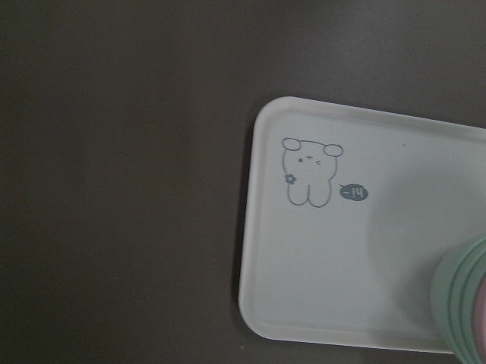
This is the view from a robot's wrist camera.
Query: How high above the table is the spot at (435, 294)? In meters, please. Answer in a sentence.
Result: It's 0.036 m up.
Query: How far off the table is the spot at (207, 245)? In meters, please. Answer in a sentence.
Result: Its height is 0.000 m.
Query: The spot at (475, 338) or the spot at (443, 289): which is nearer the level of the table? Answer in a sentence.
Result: It's the spot at (443, 289).
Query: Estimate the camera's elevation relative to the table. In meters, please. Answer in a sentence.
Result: It's 0.328 m up.
